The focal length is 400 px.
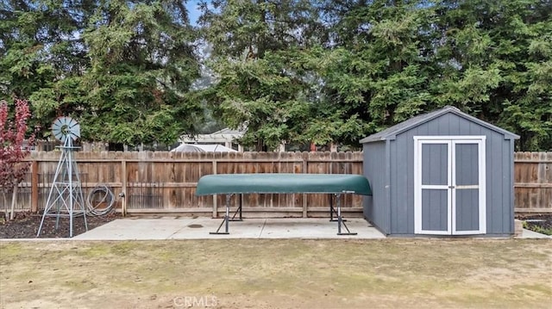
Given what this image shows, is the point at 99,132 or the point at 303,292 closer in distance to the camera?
the point at 303,292

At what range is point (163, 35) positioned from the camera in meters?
10.5

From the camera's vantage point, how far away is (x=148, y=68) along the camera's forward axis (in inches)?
424

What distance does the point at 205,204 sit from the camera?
30.4ft

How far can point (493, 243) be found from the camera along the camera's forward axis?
6453 mm

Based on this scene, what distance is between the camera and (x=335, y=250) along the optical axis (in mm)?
6043

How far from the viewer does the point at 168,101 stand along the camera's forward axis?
10.6 meters

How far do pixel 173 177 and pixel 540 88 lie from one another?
870 cm

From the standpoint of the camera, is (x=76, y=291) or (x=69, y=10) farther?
(x=69, y=10)

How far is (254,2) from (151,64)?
3.29m

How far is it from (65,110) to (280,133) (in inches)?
219

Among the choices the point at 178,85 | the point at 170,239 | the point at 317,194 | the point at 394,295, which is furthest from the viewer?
the point at 178,85

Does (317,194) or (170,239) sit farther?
(317,194)

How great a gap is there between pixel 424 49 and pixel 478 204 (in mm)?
5055

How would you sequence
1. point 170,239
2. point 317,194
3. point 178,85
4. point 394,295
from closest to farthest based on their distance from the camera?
point 394,295 < point 170,239 < point 317,194 < point 178,85

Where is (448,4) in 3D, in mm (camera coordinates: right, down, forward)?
(4399, -3818, 10078)

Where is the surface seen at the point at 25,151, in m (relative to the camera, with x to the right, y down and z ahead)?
(-5.36, -0.07, 8.48)

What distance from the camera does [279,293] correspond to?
4.12 m

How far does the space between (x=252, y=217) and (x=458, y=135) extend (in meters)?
4.70

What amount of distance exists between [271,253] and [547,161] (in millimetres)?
6956

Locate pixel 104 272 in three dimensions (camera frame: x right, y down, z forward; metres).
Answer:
(-2.11, 1.46, 4.88)

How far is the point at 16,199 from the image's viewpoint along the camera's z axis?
8.98 metres

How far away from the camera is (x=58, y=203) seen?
8344mm
